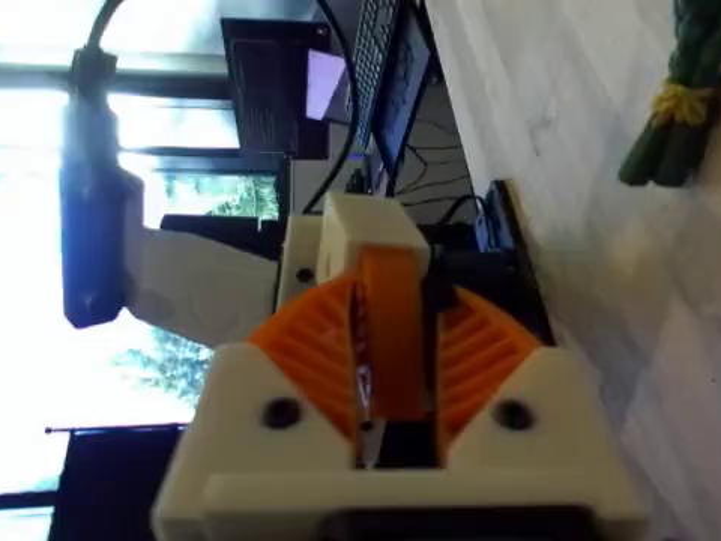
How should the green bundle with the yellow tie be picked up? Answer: Gently, gripping around the tied middle
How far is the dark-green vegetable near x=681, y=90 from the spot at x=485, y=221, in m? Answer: 0.278
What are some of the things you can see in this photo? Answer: A gripper, green bundle, keyboard, cables, windows
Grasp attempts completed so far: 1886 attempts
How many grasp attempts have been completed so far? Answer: So far, 1886 grasp attempts have been completed.
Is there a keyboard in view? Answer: Yes, near the top.
